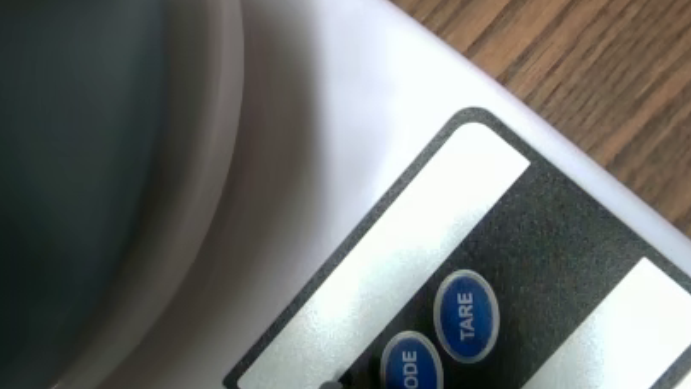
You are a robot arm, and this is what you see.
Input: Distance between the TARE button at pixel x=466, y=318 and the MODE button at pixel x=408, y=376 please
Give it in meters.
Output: Going straight from the TARE button at pixel x=466, y=318 to the MODE button at pixel x=408, y=376 covers 0.014m.
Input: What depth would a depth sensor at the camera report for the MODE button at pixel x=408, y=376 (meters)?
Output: Measured from the camera, the MODE button at pixel x=408, y=376 is 0.094m away.
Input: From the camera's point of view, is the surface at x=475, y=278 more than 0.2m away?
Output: nope
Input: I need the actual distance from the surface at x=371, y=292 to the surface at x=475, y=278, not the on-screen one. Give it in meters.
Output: A straight line from the surface at x=371, y=292 to the surface at x=475, y=278 would be 0.018m long.
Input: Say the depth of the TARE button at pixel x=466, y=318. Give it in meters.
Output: The TARE button at pixel x=466, y=318 appears at a camera distance of 0.093m.
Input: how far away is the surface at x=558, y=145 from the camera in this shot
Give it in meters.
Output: From the viewpoint of this photo, the surface at x=558, y=145 is 0.093m away.
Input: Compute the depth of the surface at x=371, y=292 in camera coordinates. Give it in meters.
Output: The camera is separated from the surface at x=371, y=292 by 0.097m.
